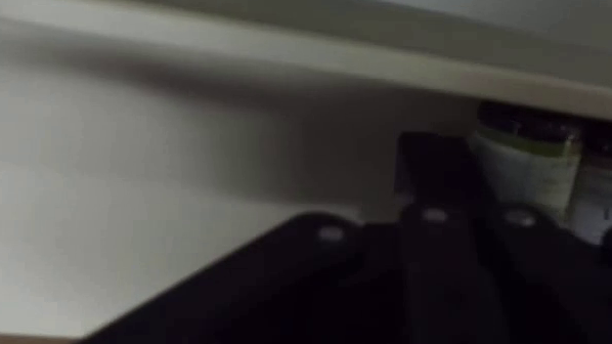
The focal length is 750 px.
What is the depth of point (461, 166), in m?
0.150
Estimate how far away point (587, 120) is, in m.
0.170
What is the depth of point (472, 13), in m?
0.175
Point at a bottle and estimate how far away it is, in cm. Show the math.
Position in the image: (526, 141)
Edges: (471, 145), (575, 172)
Span in the image = sqrt((575 - 471)^2 + (172 - 145)^2) = 107 px
True span ≈ 2.3 cm
Distance = focal length * true span / span in the image = 750 * 2.3 / 107 = 16.1 cm
